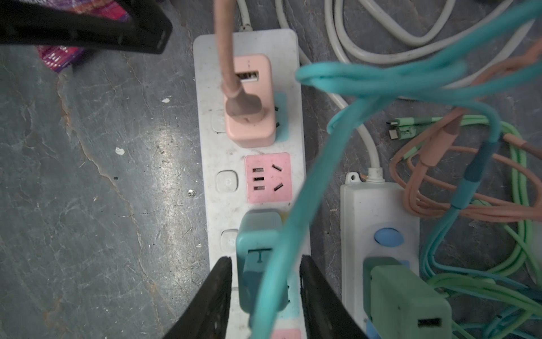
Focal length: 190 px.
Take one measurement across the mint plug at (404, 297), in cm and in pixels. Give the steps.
True span ~ 4.9 cm
Edge pixels: (363, 297), (444, 297)
Span in pixels = 444 - 363 = 81 px
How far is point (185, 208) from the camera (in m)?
0.173
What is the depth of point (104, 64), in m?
0.168
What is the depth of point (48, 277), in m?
0.173
